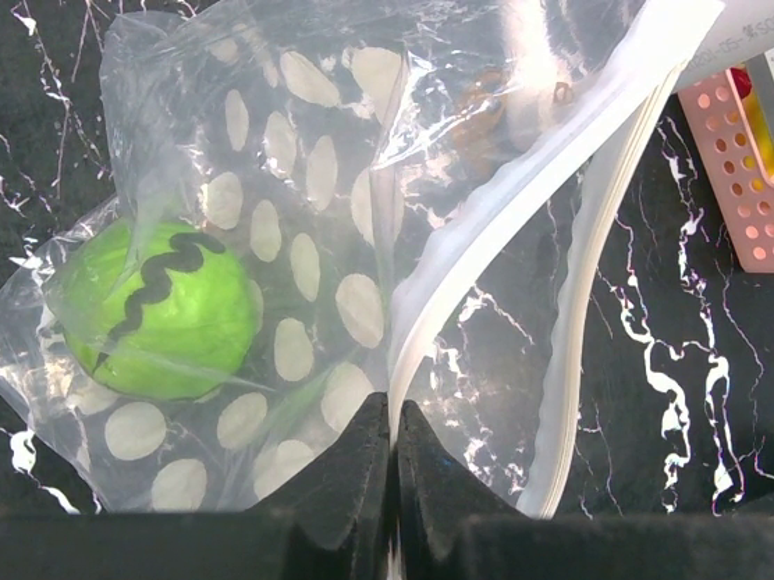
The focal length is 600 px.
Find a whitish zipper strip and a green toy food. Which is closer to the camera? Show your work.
Whitish zipper strip: at (518, 207), depth ≈ 11.0 cm
Green toy food: at (164, 309), depth ≈ 25.3 cm
Comparison: 11.0 < 25.3
Closer to the camera: whitish zipper strip
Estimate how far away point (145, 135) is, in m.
0.297
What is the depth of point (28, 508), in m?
0.302
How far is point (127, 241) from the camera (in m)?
0.271
